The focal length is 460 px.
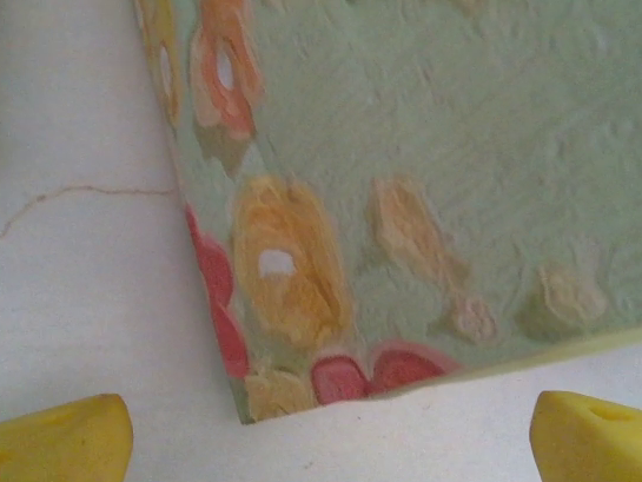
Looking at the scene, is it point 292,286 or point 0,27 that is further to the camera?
point 0,27

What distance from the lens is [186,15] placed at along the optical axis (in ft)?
0.345

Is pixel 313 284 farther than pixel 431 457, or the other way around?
pixel 431 457

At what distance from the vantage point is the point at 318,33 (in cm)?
7.1

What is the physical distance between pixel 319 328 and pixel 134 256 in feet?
0.267

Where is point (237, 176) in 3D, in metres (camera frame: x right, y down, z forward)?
(-0.018, -0.014, 0.099)

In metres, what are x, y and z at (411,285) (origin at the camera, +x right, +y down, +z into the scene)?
(0.014, 0.007, 0.069)

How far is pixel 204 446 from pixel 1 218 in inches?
3.46

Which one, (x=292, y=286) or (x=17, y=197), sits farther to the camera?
(x=17, y=197)

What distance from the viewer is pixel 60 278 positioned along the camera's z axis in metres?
0.133

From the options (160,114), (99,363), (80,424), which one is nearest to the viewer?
(80,424)

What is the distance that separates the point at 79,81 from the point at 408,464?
177 mm

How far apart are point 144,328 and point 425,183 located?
109 mm

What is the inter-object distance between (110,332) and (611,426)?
12.5 centimetres

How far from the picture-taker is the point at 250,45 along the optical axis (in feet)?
0.283

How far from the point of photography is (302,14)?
7.3cm

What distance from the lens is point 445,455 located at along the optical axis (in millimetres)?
178

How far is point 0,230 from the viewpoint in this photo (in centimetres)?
12.9

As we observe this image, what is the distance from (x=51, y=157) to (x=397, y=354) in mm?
124

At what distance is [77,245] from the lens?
138 mm

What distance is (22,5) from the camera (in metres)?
0.152

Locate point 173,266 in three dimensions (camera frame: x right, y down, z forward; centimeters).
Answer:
(-4.8, 0.8, 15.0)

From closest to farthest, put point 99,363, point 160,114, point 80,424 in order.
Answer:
point 80,424 < point 99,363 < point 160,114
